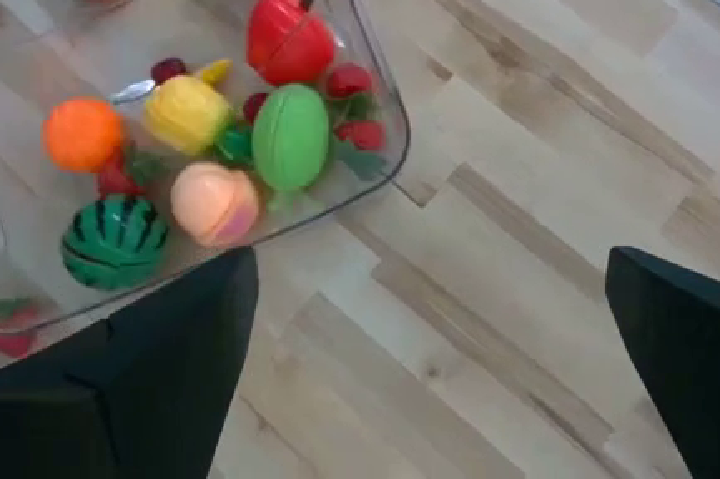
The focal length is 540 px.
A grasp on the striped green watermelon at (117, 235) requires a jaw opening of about 61 millimeters.
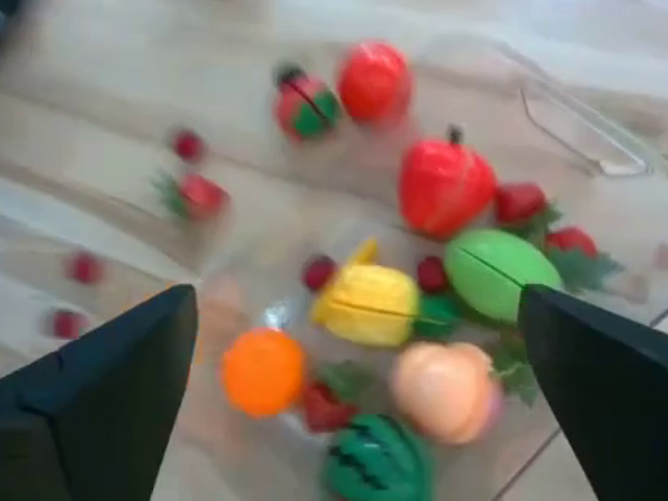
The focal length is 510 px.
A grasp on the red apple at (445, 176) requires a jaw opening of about 57 millimeters.
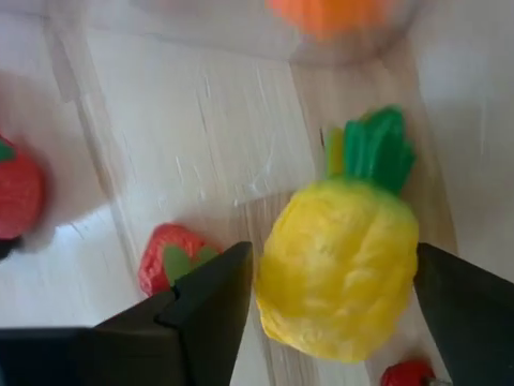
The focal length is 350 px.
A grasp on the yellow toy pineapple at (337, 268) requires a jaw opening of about 41 millimeters.
